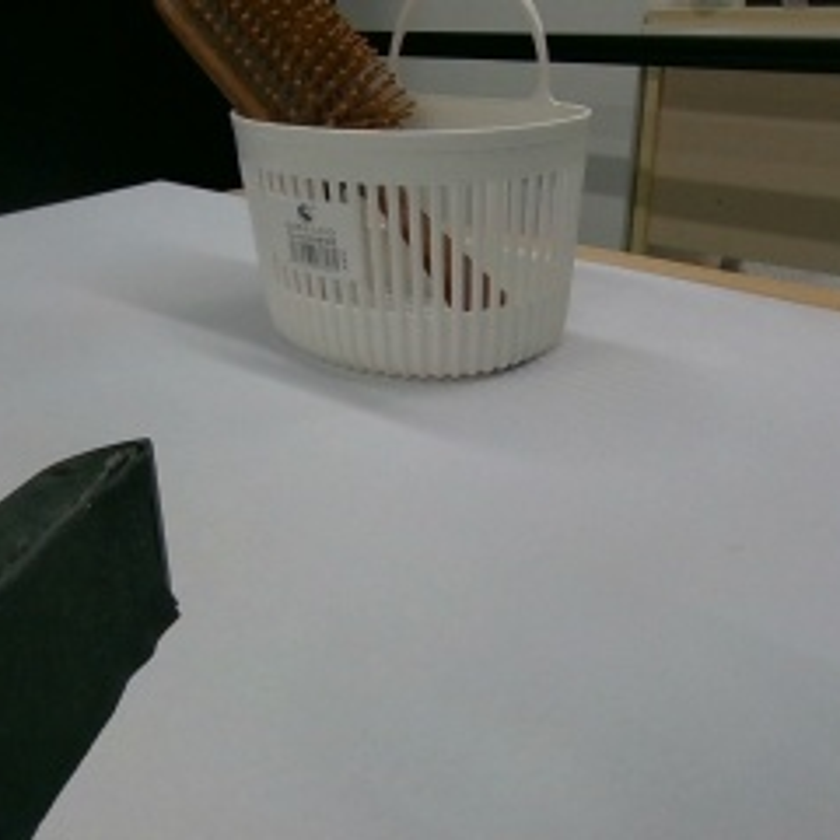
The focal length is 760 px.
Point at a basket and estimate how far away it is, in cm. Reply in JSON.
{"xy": [411, 218], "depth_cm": 28.5}
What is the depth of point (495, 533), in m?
0.231
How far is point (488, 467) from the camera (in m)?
0.264
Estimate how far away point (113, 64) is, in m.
1.046
